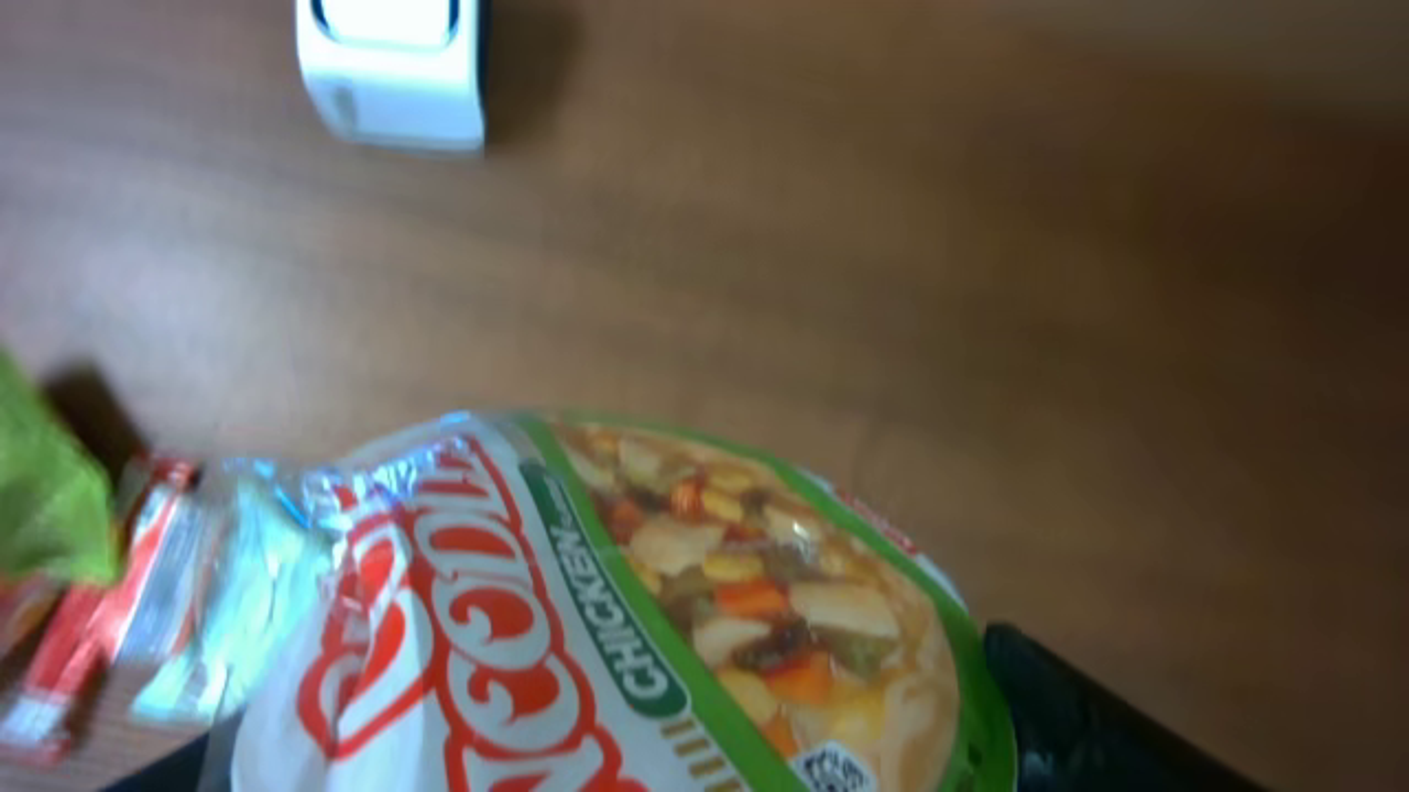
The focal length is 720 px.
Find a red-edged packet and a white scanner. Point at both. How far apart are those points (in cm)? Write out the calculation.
Red-edged packet: pixel (91, 625), depth ~ 34.5 cm
White scanner: pixel (388, 51), depth ~ 36.3 cm
Gap across the image ~ 32.0 cm
Depth gap = 36.3 - 34.5 = 1.8 cm
Total distance = sqrt(gap across the image**2 + depth gap**2) = sqrt(32.0**2 + 1.8**2) = 32.1 cm
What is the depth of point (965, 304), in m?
0.444
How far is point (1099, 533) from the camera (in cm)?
43.0
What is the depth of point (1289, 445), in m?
0.455
